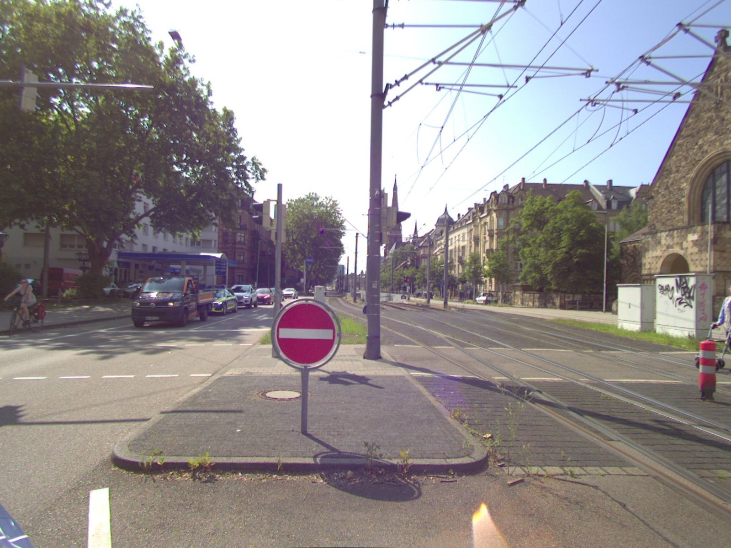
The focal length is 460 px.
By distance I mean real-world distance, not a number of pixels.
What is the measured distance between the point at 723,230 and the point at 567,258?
1498 cm

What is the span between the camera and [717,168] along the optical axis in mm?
38286

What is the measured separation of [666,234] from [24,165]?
47.0 m

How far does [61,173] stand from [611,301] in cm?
4931

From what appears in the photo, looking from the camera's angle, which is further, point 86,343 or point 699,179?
point 699,179

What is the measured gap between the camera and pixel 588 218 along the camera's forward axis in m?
47.2

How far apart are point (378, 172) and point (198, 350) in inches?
228

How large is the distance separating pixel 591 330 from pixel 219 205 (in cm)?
2782

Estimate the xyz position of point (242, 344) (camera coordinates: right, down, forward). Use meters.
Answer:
(-3.18, 1.76, 11.61)

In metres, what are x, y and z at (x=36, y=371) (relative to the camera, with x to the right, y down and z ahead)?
(-5.79, 1.67, 7.74)

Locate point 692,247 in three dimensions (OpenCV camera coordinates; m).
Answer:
(24.04, -1.94, 34.94)

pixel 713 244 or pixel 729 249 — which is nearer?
pixel 713 244

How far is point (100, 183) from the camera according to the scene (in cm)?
2695

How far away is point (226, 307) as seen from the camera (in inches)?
958

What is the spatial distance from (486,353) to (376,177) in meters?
4.82

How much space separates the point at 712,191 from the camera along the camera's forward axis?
38.7 metres

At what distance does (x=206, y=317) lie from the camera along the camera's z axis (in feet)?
66.0

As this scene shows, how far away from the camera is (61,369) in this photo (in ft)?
25.9

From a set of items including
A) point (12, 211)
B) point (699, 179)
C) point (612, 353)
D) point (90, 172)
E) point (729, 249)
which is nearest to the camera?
point (612, 353)

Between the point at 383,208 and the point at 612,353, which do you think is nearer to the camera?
the point at 383,208

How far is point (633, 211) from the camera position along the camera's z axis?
6836 centimetres

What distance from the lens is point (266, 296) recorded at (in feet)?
129

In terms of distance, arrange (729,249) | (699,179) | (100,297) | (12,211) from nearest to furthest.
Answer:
(12,211) < (100,297) < (729,249) < (699,179)
